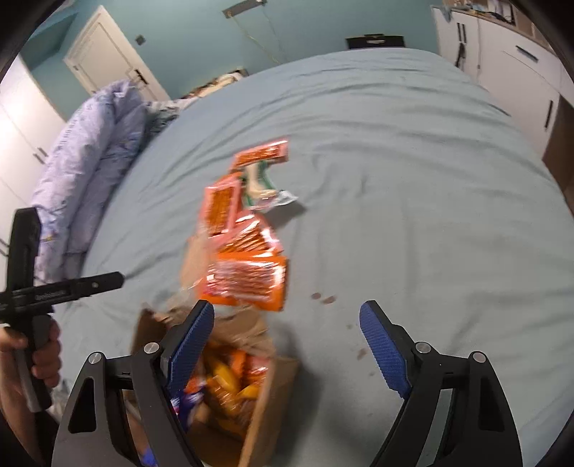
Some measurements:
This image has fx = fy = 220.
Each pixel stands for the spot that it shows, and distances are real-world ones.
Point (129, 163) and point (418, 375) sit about 98.9 cm from each other.
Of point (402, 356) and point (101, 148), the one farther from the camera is point (101, 148).
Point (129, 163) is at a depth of 70.2 cm.
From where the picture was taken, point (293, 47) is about 119.3 cm away.
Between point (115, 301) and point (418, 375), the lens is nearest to point (418, 375).
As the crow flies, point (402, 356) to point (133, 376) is 10.2 cm.
